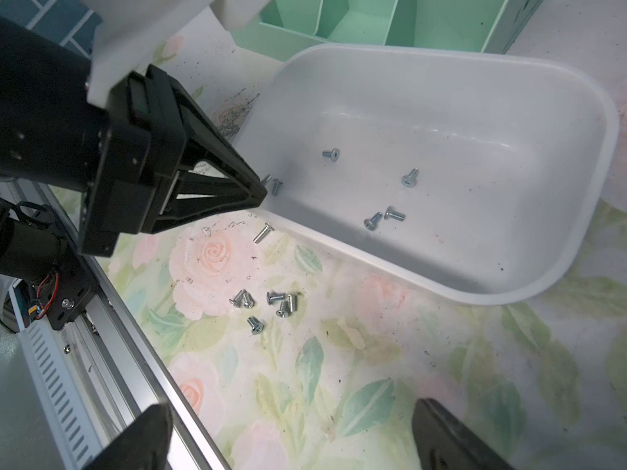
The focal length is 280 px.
How far left or right of the fingertips is the screw near (369,222)? Round it.

Right by 8 centimeters.

I want to touch the mint-green organiser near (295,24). How should I move, in my own frame? Round it.

Right by 1 centimeter / up by 17 centimeters / forward by 35 centimeters.

remaining end effector advance to the screw near (369,222)? Round it.

Approximately 17 centimeters.

